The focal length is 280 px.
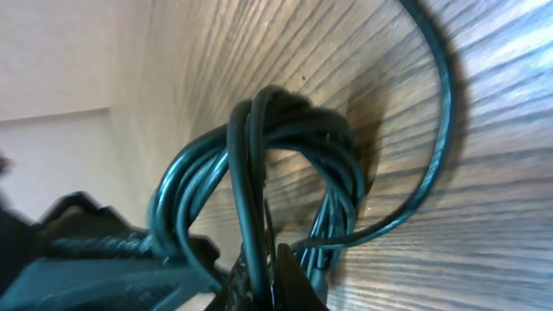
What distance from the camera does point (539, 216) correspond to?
0.081 metres

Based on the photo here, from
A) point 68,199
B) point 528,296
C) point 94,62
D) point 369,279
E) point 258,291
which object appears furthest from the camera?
point 94,62

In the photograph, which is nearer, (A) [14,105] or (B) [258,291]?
(B) [258,291]

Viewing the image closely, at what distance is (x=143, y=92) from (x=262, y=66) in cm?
34.0

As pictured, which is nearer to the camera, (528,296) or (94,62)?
(528,296)

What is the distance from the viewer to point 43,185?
2.463ft

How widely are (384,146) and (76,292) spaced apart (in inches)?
5.51

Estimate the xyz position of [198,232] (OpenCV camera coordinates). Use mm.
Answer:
(-104, 109, 384)

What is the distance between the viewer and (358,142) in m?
0.127

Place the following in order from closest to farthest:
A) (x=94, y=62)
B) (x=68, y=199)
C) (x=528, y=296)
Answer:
(x=528, y=296) < (x=68, y=199) < (x=94, y=62)

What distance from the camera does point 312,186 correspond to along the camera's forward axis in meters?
0.161

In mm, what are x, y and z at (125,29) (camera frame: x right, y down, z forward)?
(-231, -193, 431)

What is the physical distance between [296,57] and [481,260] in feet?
0.382

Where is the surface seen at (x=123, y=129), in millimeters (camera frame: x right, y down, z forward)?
(-378, -61, 698)

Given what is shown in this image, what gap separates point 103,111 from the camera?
830 millimetres

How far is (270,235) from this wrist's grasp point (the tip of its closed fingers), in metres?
0.118

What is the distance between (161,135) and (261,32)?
0.977 feet

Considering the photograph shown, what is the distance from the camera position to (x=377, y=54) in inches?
4.28

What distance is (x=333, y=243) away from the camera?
0.447ft

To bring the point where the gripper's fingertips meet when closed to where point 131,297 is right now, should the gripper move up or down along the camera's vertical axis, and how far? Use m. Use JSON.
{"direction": "down", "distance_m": 0.031}

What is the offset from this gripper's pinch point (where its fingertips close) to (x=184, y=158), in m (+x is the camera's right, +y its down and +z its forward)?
(-0.031, -0.033, 0.003)

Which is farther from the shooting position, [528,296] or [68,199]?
[68,199]

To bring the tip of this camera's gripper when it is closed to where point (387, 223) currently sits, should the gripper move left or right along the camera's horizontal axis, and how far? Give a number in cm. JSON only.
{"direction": "right", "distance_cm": 5.0}

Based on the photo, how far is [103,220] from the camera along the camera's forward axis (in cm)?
15.1

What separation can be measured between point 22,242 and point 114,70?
22.39 inches

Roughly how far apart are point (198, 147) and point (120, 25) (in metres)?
0.468

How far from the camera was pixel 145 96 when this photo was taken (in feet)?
1.411
